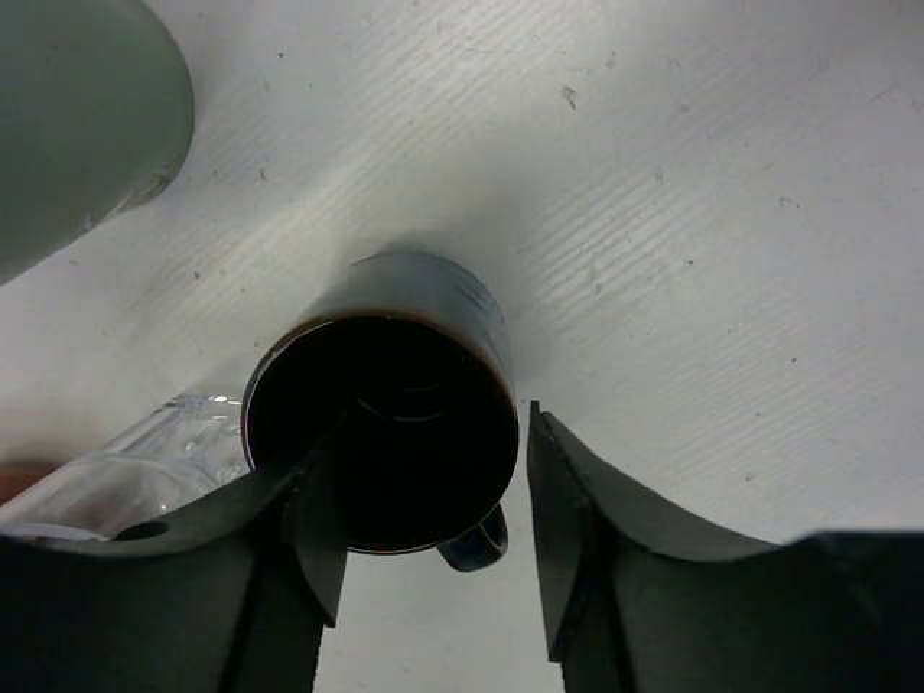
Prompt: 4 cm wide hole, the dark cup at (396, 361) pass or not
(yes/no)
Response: No.

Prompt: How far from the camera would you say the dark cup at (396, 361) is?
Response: ~18.5 cm.

